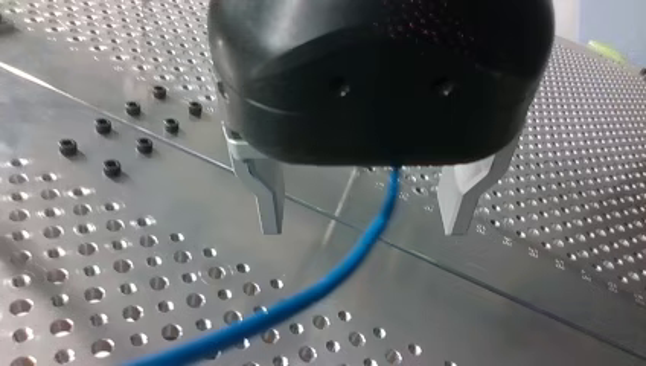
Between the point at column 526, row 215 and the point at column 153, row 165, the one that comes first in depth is the point at column 153, row 165.
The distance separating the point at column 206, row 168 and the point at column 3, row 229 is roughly 11.4 cm.
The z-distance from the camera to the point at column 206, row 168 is 30.1 cm.
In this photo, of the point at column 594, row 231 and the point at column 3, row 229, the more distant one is the point at column 594, row 231.
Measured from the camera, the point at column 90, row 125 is 30.0 cm away.
